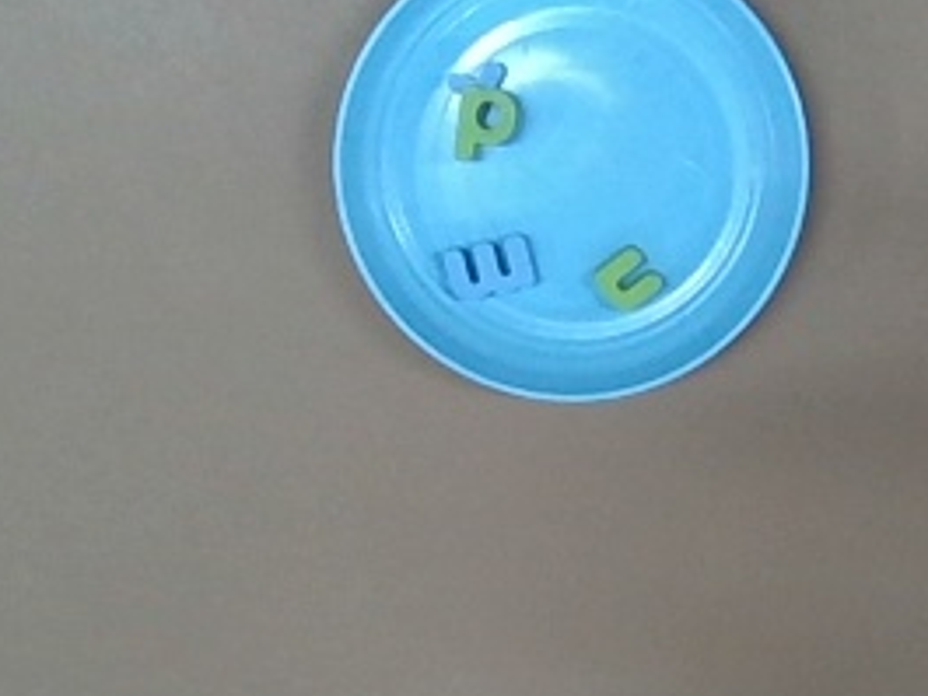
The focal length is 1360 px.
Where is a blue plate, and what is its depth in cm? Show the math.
Pixel: (572, 152)
Endpoints: (334, 164), (807, 164)
Size in pixels = 807 - 334 = 473 px
Real size ≈ 20.0 cm
Depth = focal length × real size / size in pixels = 1360 × 20.0 / 473 = 57.5 cm
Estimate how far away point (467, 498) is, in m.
0.62
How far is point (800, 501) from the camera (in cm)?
62.9
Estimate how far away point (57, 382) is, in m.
0.61
